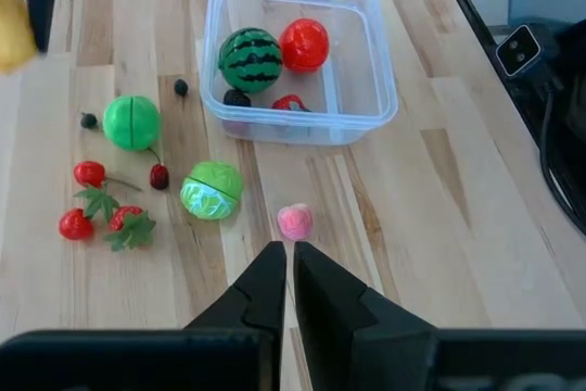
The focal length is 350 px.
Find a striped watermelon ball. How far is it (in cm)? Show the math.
Location: (249, 58)
Opposite edges: (227, 83), (273, 37)
Span in the image = sqrt((273 - 227)**2 + (83 - 37)**2) = 65 px
Physical span ~ 6.2 cm
Distance = focal length * physical span / span in the image = 350 * 6.2 / 65 = 33.4 cm
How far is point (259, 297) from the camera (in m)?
0.069
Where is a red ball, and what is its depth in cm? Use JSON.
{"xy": [305, 43], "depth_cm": 34.9}
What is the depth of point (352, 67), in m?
0.386
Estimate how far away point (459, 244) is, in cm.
33.3
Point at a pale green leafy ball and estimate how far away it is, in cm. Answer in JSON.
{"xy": [211, 190], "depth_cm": 28.4}
